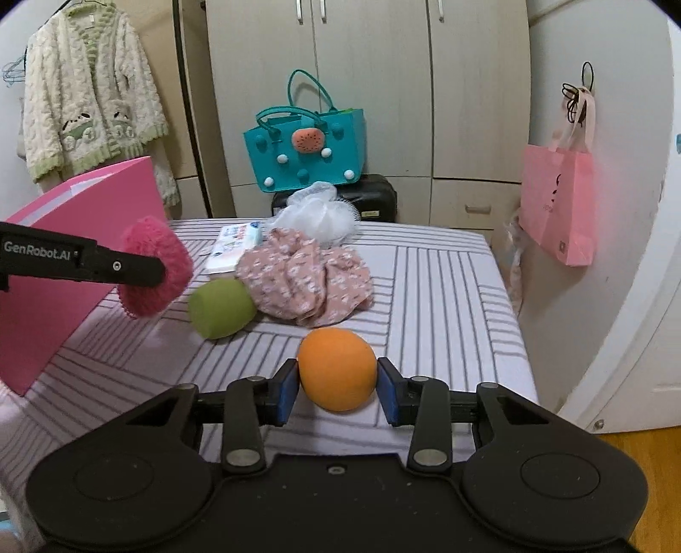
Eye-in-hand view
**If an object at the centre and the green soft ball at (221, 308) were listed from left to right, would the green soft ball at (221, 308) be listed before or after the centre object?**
Before

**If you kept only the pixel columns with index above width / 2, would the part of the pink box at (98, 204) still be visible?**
No

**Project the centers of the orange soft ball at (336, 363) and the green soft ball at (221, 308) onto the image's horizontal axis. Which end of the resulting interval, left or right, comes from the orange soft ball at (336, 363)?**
Right

